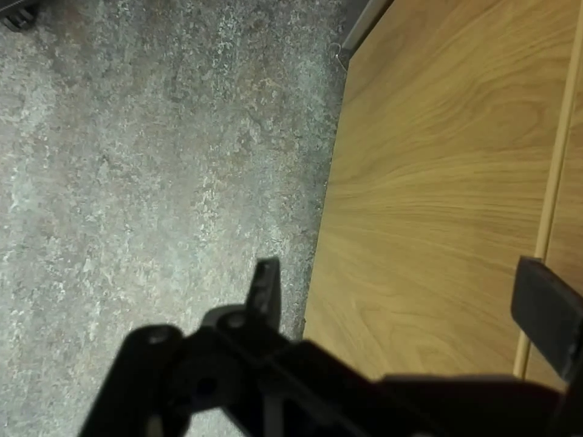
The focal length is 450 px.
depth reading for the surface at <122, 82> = 83 centimeters
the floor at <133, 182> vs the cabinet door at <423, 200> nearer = the cabinet door
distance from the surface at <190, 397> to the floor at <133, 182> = 78 centimeters
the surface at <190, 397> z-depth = 11 centimeters
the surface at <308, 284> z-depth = 87 centimeters
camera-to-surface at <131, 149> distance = 83 centimeters
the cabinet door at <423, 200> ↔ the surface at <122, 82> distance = 66 centimeters
